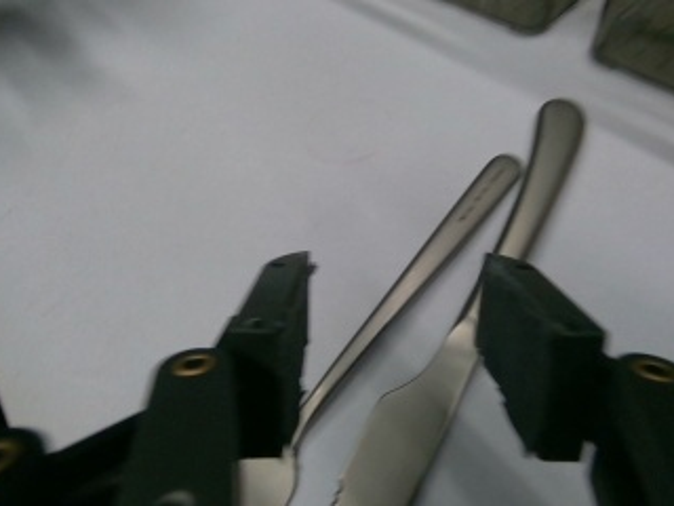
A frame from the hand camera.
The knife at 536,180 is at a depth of 16.4 centimetres.
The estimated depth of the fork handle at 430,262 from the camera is 16.0 centimetres.
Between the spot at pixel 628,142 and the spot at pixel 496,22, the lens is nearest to the spot at pixel 628,142.
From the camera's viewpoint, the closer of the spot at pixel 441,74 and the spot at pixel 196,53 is the spot at pixel 441,74.
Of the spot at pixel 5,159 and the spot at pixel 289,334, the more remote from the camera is the spot at pixel 5,159.
